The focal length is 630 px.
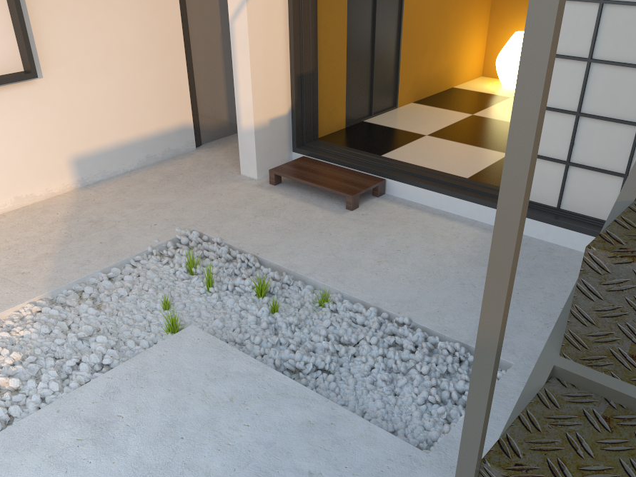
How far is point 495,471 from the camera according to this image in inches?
31.1

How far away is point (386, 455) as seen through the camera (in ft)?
6.60

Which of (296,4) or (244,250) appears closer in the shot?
(244,250)

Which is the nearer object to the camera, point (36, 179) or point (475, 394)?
point (475, 394)

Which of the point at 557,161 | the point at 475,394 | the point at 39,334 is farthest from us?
the point at 557,161

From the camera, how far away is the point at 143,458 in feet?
6.59

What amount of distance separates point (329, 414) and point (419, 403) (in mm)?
369

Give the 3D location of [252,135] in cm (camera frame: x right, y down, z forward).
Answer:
(-43, -67, 425)

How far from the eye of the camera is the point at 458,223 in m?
3.74

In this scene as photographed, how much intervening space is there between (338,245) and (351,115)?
6.03ft

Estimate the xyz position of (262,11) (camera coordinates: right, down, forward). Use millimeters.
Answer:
(-337, -1376, 4007)

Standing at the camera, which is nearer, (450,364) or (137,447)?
(137,447)

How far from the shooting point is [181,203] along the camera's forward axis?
402 centimetres

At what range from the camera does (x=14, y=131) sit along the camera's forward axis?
12.6ft

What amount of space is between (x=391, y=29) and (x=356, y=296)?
286cm

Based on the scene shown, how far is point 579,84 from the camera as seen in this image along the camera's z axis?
3249 millimetres

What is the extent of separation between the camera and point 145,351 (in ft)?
8.31

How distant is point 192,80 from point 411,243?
2272 millimetres

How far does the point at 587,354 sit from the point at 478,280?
225 cm

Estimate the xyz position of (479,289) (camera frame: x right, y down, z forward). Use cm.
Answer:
(79, 25, 306)

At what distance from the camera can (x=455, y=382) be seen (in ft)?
7.99

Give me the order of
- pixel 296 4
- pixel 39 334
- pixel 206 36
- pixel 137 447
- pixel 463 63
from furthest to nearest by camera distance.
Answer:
pixel 463 63 → pixel 206 36 → pixel 296 4 → pixel 39 334 → pixel 137 447

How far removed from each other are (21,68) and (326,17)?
1.97 meters
